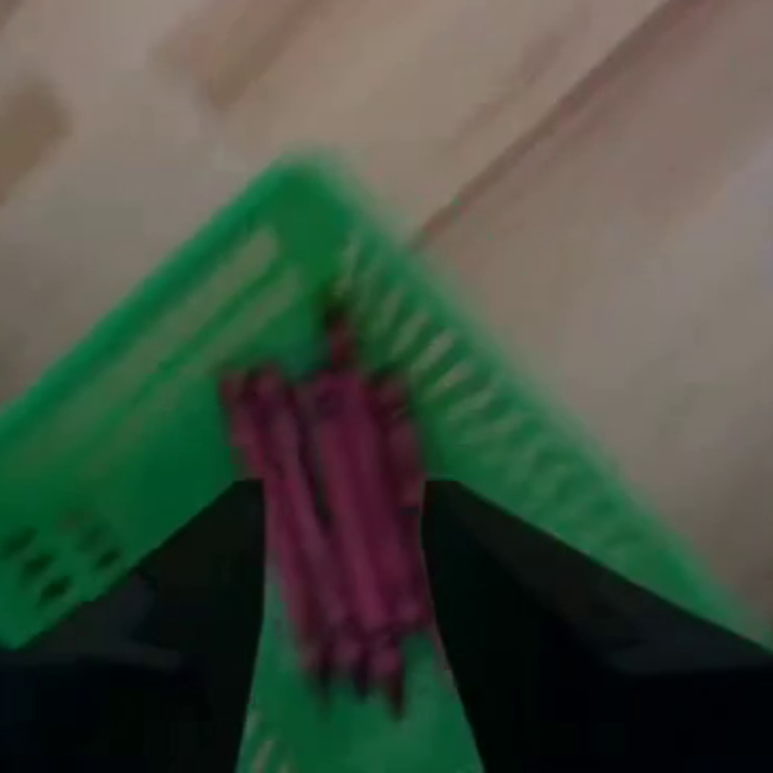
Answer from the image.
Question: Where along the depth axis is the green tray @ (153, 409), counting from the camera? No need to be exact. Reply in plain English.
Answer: The green tray @ (153, 409) sits about 18 centimeters away.

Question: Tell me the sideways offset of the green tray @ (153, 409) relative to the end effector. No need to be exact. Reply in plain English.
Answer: Maybe 4 centimeters left.

